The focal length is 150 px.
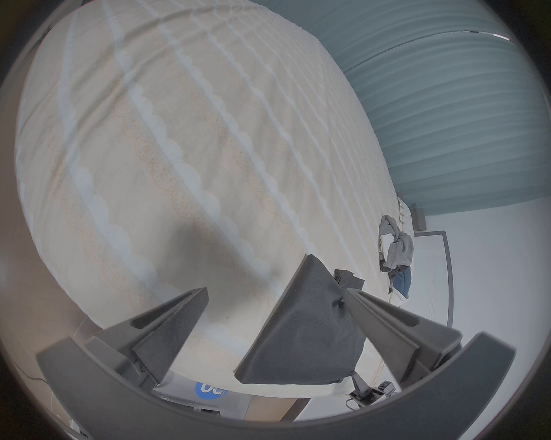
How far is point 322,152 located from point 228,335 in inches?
12.57

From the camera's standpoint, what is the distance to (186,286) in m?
0.104

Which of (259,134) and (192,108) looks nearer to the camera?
(192,108)

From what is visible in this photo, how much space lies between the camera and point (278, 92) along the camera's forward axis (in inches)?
8.29

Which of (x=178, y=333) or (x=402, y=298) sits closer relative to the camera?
(x=178, y=333)

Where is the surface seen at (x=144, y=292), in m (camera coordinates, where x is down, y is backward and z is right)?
(0.054, -0.083, -0.098)

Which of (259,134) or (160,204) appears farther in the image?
(259,134)

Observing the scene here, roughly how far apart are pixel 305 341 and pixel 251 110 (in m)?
0.328

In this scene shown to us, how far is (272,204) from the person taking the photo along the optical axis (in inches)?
6.97

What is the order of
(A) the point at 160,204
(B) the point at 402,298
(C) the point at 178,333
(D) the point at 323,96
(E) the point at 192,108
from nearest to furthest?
1. (C) the point at 178,333
2. (A) the point at 160,204
3. (E) the point at 192,108
4. (D) the point at 323,96
5. (B) the point at 402,298

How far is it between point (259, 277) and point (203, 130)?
16.4 centimetres

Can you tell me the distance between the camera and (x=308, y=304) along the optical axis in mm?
177

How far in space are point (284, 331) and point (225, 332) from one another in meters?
0.075

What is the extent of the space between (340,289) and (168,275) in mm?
248

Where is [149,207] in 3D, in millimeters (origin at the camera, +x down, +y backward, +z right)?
(-10, -93, -96)

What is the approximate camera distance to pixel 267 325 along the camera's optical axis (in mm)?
146

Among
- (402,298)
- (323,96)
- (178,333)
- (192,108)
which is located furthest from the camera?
(402,298)

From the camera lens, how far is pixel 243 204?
0.495ft

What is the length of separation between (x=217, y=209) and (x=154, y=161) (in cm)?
7.0

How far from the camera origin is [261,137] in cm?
17.5

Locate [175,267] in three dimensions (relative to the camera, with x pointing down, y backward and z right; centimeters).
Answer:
(3.7, -10.1, -7.8)

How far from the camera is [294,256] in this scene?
0.623 ft

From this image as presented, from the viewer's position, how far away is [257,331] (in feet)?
0.461
